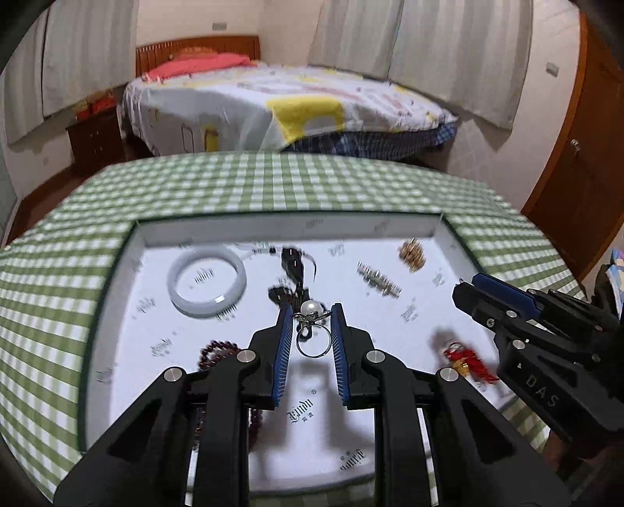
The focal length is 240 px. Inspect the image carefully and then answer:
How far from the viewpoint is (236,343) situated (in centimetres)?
15.8

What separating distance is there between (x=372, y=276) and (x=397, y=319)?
0.046 meters

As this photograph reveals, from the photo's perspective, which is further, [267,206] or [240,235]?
[267,206]

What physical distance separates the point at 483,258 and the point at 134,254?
0.401 metres

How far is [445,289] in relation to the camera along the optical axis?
0.215 meters

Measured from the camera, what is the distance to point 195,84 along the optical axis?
64.3cm

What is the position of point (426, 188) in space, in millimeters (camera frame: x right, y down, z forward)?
(209, -117, 398)

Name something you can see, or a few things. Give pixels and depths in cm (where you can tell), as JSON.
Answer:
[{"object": "checked table", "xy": [50, 312]}, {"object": "white tray", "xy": [116, 296], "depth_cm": 14.6}, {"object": "milky white bangle", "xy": [206, 282]}, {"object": "white pearl", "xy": [311, 308], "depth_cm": 13.3}]

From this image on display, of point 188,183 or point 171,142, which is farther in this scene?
point 171,142

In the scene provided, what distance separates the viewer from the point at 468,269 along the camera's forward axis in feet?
0.694

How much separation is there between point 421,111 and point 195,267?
1.246m

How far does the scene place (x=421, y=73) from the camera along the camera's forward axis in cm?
114.9

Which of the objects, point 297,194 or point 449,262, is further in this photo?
point 297,194

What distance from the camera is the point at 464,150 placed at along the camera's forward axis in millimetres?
1306

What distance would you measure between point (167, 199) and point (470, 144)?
172.5 cm

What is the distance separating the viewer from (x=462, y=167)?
138.0cm

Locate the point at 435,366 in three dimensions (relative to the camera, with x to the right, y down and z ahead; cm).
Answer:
(9.8, 9.1, 15.8)

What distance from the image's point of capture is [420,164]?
1.589 meters
